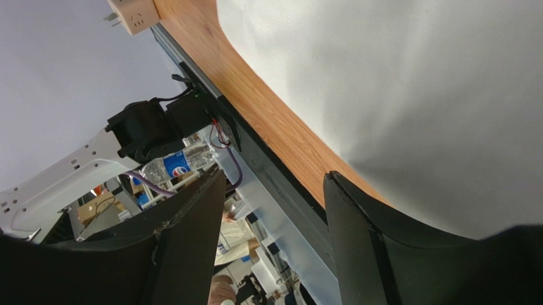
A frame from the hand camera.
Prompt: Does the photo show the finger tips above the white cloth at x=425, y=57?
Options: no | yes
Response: no

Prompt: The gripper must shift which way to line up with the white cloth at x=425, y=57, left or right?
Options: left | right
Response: right

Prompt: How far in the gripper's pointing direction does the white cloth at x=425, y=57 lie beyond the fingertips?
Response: 7 mm

